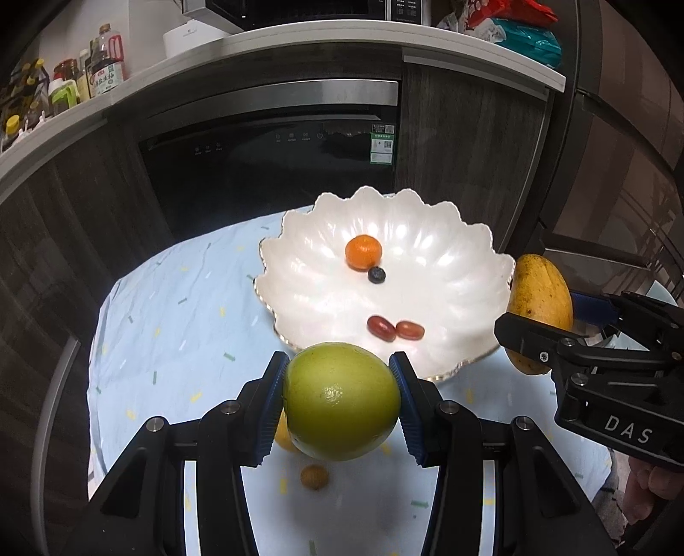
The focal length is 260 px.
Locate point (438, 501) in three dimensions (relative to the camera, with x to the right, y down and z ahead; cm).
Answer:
(2.2, 4.7, 4.1)

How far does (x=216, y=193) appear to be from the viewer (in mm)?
543

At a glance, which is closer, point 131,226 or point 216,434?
point 216,434

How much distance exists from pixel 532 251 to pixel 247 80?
0.71 m

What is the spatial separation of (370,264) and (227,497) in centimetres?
29.9

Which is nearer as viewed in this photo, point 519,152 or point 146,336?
point 146,336

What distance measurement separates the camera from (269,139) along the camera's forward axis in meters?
0.45

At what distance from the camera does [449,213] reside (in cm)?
32.8

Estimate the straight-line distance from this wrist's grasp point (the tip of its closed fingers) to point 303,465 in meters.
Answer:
0.13

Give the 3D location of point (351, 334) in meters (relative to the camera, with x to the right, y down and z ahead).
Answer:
(0.013, 0.046, 0.271)

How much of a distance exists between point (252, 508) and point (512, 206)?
71.9 cm

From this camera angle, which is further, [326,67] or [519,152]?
[519,152]

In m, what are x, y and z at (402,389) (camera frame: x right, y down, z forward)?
(0.024, 0.037, 0.091)

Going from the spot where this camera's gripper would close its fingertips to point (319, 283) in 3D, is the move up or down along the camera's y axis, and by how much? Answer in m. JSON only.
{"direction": "up", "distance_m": 0.044}

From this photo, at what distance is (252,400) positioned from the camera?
76 mm

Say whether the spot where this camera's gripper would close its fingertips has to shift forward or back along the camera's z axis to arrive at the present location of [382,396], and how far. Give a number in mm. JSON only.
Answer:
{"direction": "back", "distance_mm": 45}

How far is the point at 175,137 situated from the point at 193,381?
0.51 metres

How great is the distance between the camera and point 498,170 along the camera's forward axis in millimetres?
451

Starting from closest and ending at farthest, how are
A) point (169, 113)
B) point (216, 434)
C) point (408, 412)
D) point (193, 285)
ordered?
point (216, 434) < point (408, 412) < point (193, 285) < point (169, 113)

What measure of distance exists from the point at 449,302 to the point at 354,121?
1.195 feet

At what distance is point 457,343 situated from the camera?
247mm

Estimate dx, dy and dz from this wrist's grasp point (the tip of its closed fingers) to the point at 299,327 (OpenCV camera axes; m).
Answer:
(-0.038, 0.002, 0.123)

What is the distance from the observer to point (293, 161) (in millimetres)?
485

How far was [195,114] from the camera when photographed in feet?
1.27

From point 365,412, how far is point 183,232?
2.414 feet

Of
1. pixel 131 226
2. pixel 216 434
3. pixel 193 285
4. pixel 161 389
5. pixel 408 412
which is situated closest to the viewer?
pixel 216 434

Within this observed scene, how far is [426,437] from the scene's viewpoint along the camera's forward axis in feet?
0.21
